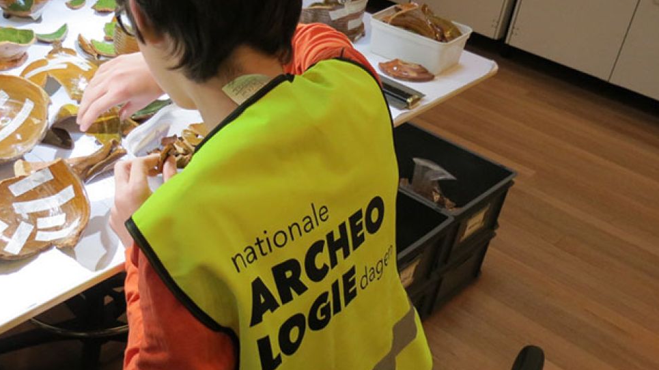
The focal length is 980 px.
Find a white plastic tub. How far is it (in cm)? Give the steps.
Pixel: (416, 45)
Endpoints: (371, 35), (461, 55)
Span in pixels = √((461 - 371)² + (55 - 35)²) = 92 px
Physical span ≈ 20.0 cm
Depth = focal length × physical span / span in pixels = 980 × 20.0 / 92 = 213.0 cm
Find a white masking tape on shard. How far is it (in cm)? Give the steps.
Pixel: (46, 202)
Endpoints: (13, 209), (74, 193)
Span in pixels = √((74 - 13)² + (209 - 193)²) = 63 px
Physical span ≈ 9.7 cm
Depth = focal length × physical span / span in pixels = 980 × 9.7 / 63 = 150.9 cm
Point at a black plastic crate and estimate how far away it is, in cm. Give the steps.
Pixel: (461, 190)
Endpoints: (409, 123), (494, 229)
Span in pixels = √((494 - 409)² + (229 - 123)²) = 136 px
Physical span ≈ 36.0 cm
Depth = focal length × physical span / span in pixels = 980 × 36.0 / 136 = 259.4 cm
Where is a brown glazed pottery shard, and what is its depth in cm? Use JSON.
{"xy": [23, 212], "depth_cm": 149.0}
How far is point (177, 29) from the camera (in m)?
1.22
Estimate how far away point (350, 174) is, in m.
1.20
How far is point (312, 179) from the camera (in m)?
1.16
